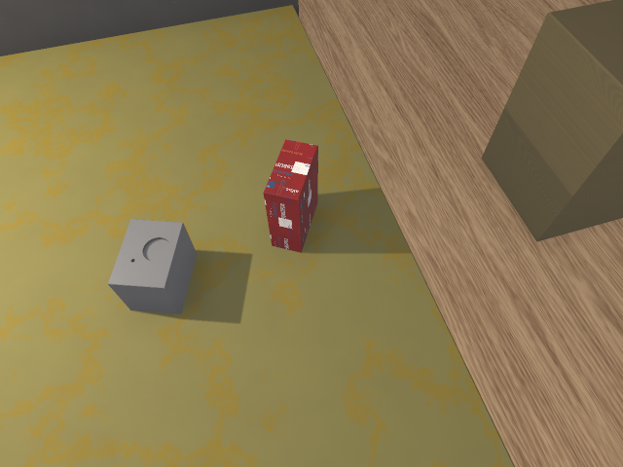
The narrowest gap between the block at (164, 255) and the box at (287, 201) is 9.3 cm.
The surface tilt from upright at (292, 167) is 90°.
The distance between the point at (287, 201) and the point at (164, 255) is 14.4 cm.
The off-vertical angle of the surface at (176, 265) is 1°.
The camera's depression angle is 58°.
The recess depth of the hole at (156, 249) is 0.4 cm.
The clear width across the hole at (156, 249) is 3.0 cm.
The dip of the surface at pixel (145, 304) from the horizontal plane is 90°.
